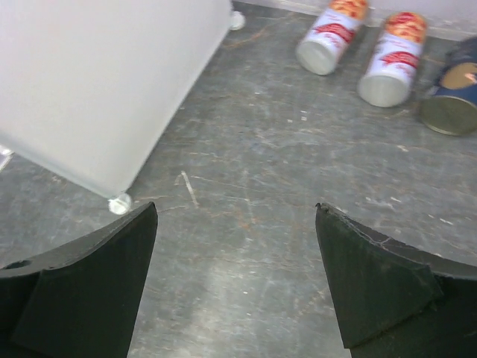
If I crop a thin strip at a time from the right side, which of the dark can located at <449, 104> or the tall can located at <320, 50> stays in the picture longer?
the tall can
If you cut the photo vertically between the tall can located at <320, 50> and the dark can located at <449, 104>, would the dark can located at <449, 104> be on the right-hand piece?
yes
